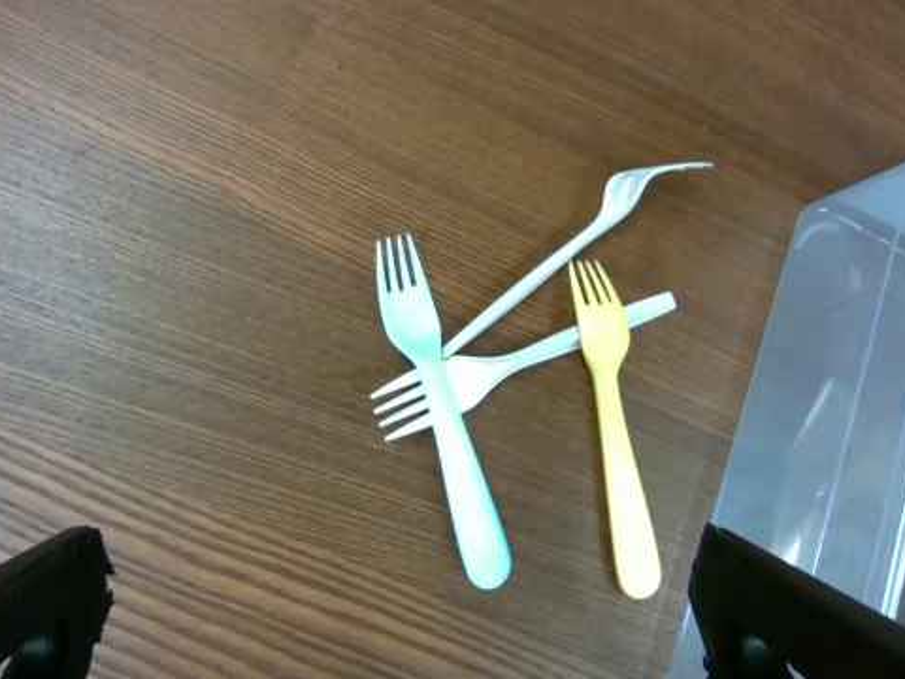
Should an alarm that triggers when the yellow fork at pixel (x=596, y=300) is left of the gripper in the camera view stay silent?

yes

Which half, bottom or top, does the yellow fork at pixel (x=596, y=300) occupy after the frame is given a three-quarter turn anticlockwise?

bottom

